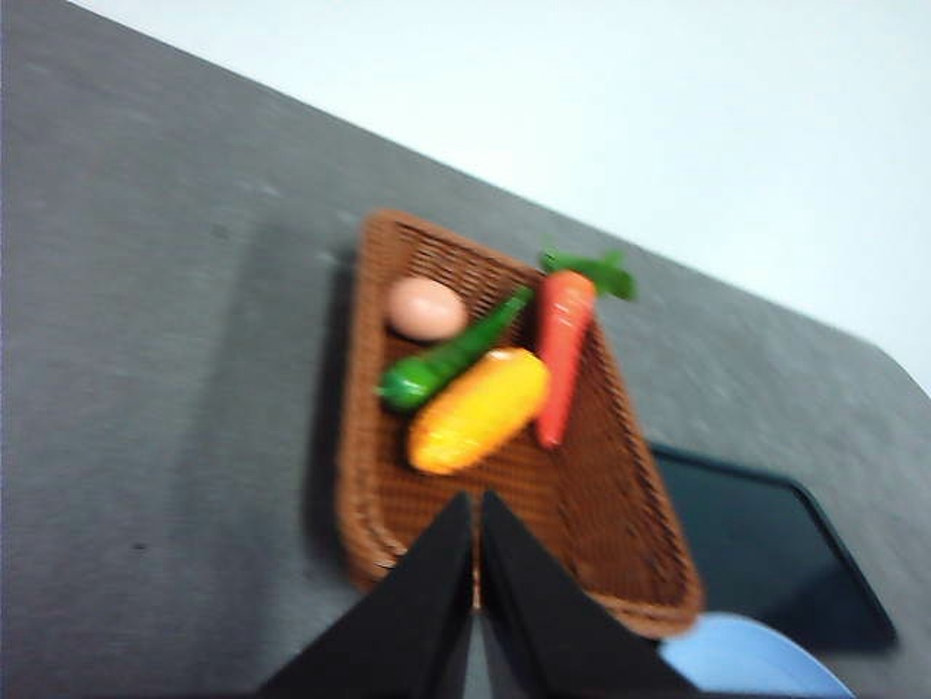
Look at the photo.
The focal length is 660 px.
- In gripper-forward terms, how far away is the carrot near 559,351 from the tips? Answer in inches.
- 13 inches from the fingertips.
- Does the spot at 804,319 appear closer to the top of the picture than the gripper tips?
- Yes.
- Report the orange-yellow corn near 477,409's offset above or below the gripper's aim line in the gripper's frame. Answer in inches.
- It's 4 inches down.
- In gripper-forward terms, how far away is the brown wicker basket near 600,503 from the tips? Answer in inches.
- 10 inches from the fingertips.
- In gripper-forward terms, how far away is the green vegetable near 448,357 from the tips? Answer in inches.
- 11 inches from the fingertips.
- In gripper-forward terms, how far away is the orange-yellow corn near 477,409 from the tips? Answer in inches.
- 9 inches from the fingertips.
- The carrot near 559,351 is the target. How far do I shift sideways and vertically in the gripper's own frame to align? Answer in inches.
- It's 2 inches right and 4 inches down.
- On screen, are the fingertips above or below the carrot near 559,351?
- In the photo, the fingertips are below the carrot near 559,351.
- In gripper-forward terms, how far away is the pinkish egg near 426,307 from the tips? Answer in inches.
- 13 inches from the fingertips.
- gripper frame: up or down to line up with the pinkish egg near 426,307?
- Go down.
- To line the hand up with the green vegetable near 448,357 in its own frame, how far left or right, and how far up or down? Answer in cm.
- Move 2 centimeters left and 8 centimeters down.
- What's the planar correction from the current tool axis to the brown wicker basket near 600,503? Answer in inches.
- Shift 3 inches right and 6 inches down.
